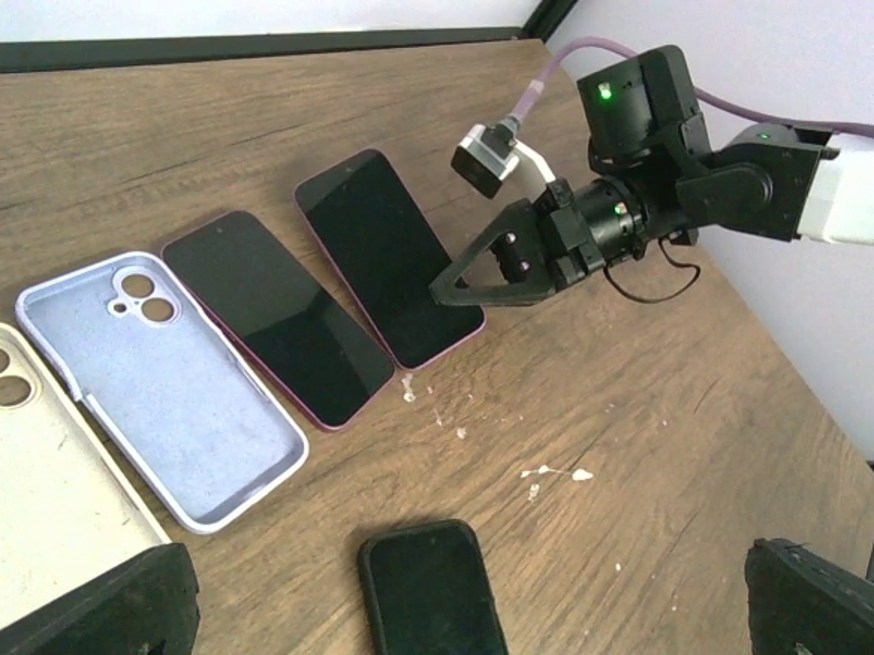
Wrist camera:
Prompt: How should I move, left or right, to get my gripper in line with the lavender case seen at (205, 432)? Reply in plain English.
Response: Compared with the jaws, the lavender case seen at (205, 432) is off to the left.

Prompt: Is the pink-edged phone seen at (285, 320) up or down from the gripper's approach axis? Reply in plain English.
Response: For pointing at the pink-edged phone seen at (285, 320), the required vertical shift in the end effector's frame is down.

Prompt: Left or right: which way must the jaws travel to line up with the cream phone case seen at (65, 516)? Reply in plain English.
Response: Horizontally, the cream phone case seen at (65, 516) is offset from the gripper to the left.

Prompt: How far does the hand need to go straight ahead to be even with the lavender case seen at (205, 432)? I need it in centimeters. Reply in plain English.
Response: The forward distance from the fingertips along the approach axis to the lavender case seen at (205, 432) is 19.1 cm.

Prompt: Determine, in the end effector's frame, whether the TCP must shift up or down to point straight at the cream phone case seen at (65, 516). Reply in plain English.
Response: For pointing at the cream phone case seen at (65, 516), the required vertical shift in the gripper's frame is down.

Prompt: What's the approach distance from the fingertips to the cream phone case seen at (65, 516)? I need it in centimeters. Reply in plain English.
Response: In the gripper's forward direction, the gap from the tips to the cream phone case seen at (65, 516) measures 13.2 cm.

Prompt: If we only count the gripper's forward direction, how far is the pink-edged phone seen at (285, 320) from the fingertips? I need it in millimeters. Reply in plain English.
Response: Counting only the direction the gripper points, the pink-edged phone seen at (285, 320) is ahead of the jaw tips by 262 mm.

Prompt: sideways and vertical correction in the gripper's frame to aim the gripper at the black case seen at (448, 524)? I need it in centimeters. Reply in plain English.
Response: The alignment correction needed for the black case seen at (448, 524) in the gripper frame is 1.1 cm left and 16.2 cm down.

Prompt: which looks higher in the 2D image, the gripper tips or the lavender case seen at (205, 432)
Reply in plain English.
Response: The lavender case seen at (205, 432) is higher in the 2D image.

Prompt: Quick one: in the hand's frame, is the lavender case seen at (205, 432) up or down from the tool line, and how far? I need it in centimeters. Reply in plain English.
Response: The gripper's vertical error to the lavender case seen at (205, 432), expressed in its own frame, is 9.0 cm down.

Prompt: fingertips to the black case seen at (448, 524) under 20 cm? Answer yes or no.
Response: No.

